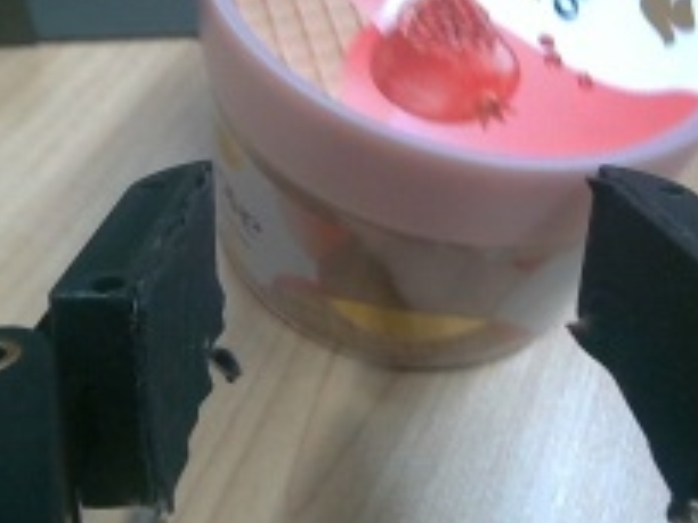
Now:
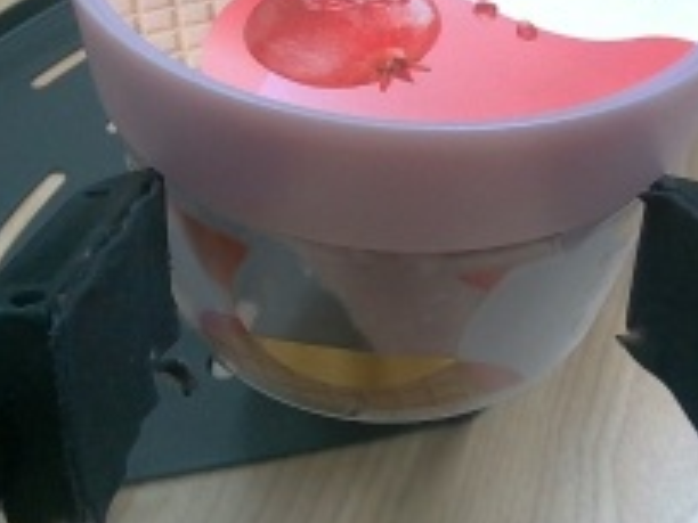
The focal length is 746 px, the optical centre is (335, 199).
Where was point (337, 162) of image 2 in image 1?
moved
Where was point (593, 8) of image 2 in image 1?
moved
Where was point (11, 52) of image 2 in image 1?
out of view
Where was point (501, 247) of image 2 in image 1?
moved
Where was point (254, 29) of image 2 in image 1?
moved
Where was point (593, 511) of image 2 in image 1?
hidden
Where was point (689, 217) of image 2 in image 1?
on the gripper
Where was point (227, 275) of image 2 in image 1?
on the gripper
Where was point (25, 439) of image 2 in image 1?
on the gripper
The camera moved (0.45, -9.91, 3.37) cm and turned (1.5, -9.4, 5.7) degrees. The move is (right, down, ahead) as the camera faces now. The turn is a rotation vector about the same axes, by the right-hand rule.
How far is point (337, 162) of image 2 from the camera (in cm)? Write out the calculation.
Same point in image 1: it moved, so can't triangulate
Depth ≈ 7.3 cm
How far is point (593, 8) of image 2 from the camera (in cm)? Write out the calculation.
Same point in image 1: it moved, so can't triangulate
Depth ≈ 8.0 cm
